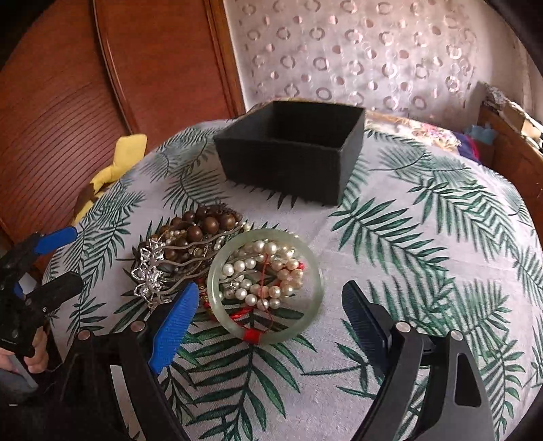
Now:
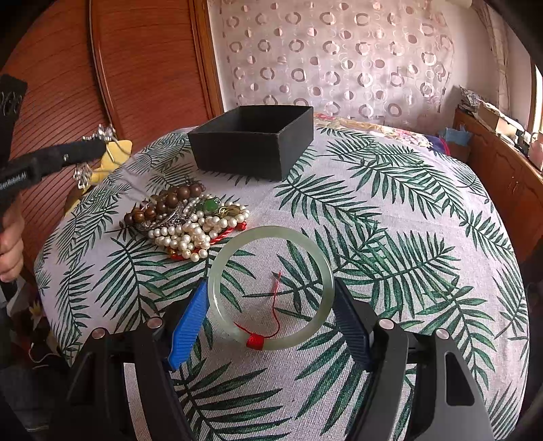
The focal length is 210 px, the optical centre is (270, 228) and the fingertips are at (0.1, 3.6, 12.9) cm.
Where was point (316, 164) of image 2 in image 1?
[372, 182]
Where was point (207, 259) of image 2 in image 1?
[252, 321]
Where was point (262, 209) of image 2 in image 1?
[317, 249]
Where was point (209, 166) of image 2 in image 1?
[242, 179]
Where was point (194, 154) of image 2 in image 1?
[222, 160]
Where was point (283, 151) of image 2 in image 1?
[343, 171]
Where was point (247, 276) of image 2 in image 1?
[305, 348]
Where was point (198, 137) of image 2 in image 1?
[228, 144]
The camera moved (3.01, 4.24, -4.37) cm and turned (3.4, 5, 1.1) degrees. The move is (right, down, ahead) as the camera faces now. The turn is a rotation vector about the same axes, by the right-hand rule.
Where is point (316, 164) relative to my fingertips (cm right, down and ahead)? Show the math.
Match in image 1: (372, 182)
Lens distortion: too large to triangulate
Estimated depth: about 24.9 cm
Right of the camera: about 5.7 cm
Down from the camera: about -8.1 cm
From the fingertips = (right, down, depth) - fingertips = (5.7, -8.1, 24.9) - (0.1, 3.6, 12.9) = (5.6, -11.7, 12.0) cm
Is that point where the fingertips would close? no
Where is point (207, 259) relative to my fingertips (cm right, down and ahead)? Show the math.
Match in image 1: (252, 321)
Lens distortion: small
Without the rotation = (252, 321) rotated by (-3.4, -5, -1.1) degrees = (235, 338)
Shift in y = 338 - 259 = 79 px
Pixels from centre = 338 - 228 = 110 px
Depth = (focal length * move down - pixels from centre * move ahead) / shift = (210 * 4.24 - 110 * (-4.37)) / 79 = (890.4 - (-480.7)) / 79 = 1371.1 / 79 = 17.4 cm
Right of the camera: about -5.5 cm
Down from the camera: about 2.7 cm
From the fingertips = (right, down, depth) - fingertips = (-5.5, 2.7, 17.4) - (0.1, 3.6, 12.9) = (-5.6, -0.9, 4.5) cm
Is that point where the fingertips would close? no
